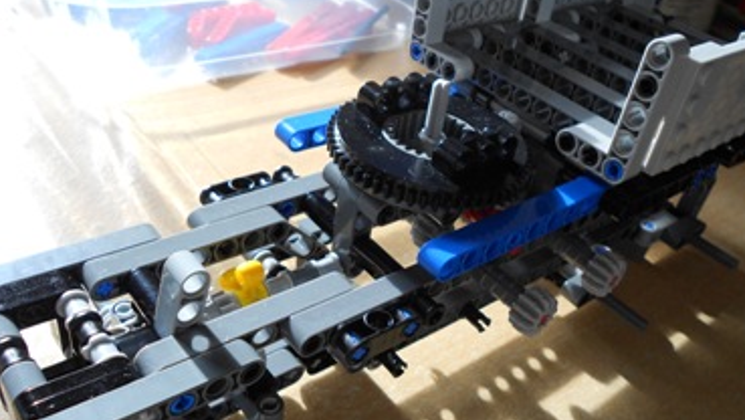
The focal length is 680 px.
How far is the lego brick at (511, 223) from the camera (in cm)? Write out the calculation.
Opposite edges: (422, 267), (606, 189)
True size ≈ 5.4 cm
Size in the image = √((606 - 422)² + (267 - 189)²) = 200 px
Depth = focal length × true size / size in the image = 680 × 5.4 / 200 = 18.4 cm
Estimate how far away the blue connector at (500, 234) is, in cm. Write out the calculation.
Opposite edges: (420, 267), (606, 187)
True size ≈ 5.4 cm
Size in the image = √((606 - 420)² + (267 - 187)²) = 202 px
Depth = focal length × true size / size in the image = 680 × 5.4 / 202 = 18.2 cm
